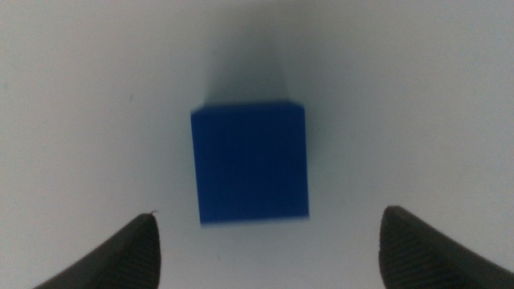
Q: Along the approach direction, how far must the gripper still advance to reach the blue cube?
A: 4.8 cm
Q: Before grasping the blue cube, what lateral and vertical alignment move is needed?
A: 0.6 cm to the left; 0.6 cm up
